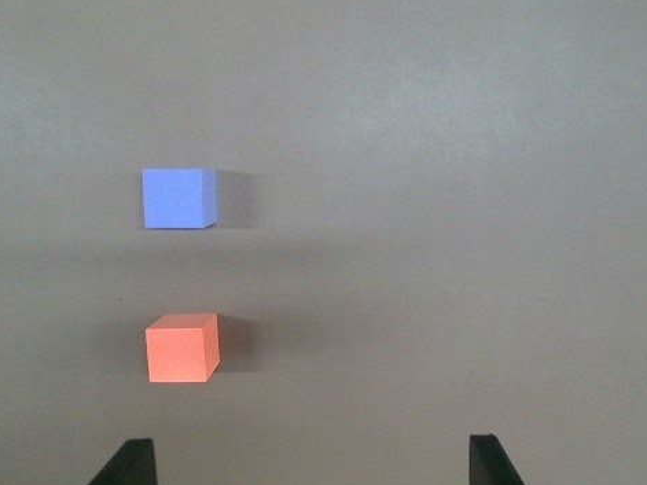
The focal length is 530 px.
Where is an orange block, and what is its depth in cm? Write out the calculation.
Location: (180, 348)
Opposite edges: (146, 348), (220, 348)
Size in pixels = 220 − 146 = 74 px
Actual size ≈ 8.0 cm
Distance = focal length × actual size ÷ size in pixels = 530 × 8.0 ÷ 74 = 57.3 cm
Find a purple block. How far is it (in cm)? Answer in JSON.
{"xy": [179, 198], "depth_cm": 53.6}
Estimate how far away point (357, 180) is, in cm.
59.4
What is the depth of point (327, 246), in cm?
60.7
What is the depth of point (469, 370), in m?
0.630
